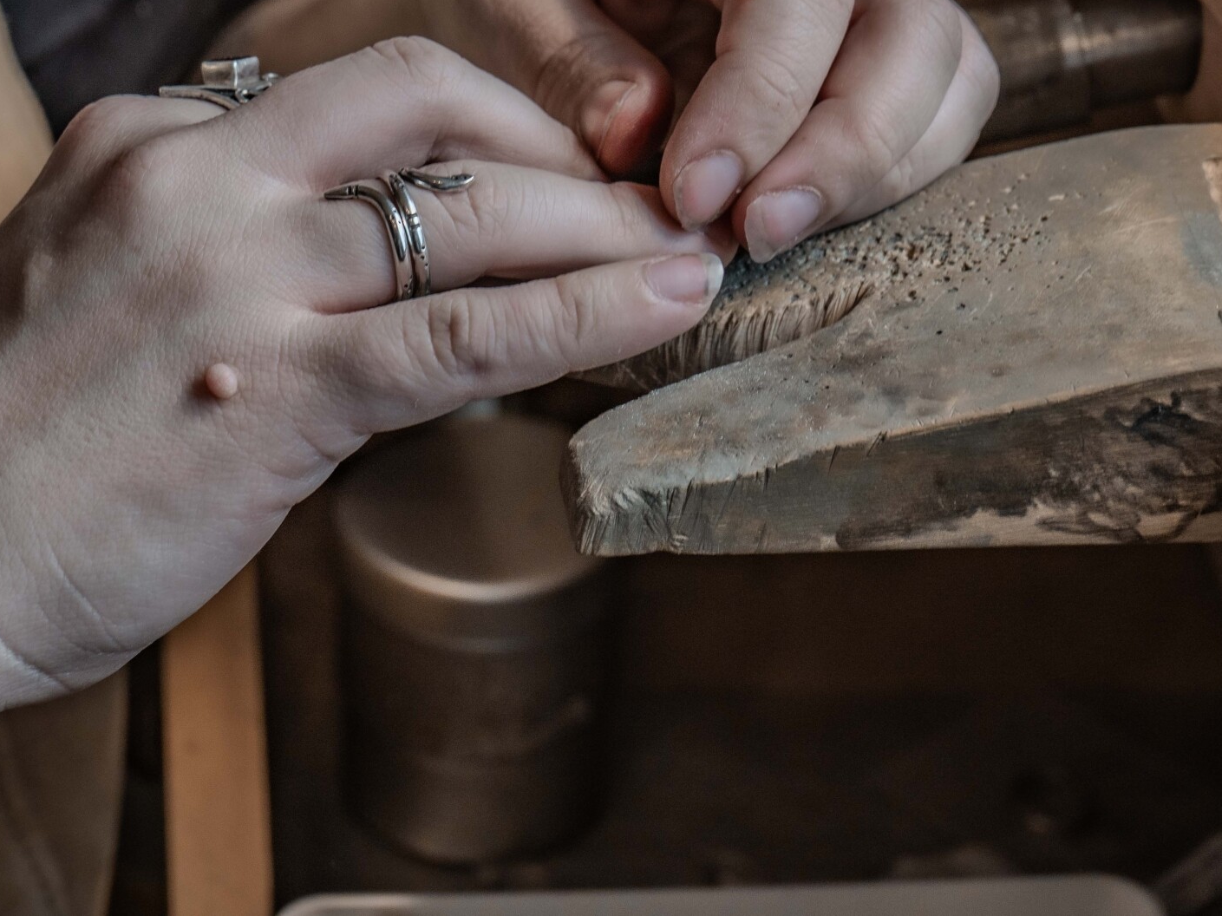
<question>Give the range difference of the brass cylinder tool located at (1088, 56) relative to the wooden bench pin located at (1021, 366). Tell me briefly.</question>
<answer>It's 6.7 cm farther away.</answer>
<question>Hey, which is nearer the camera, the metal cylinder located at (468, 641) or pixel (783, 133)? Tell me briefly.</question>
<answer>Pixel (783, 133) is in front.</answer>
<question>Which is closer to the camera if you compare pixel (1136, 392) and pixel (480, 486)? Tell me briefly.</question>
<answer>Pixel (1136, 392) is nearer the lens.</answer>
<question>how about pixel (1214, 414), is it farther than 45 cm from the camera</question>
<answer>nope</answer>
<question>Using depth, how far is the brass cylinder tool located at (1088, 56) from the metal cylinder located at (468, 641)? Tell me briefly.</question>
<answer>Looks like 21.0 cm.</answer>
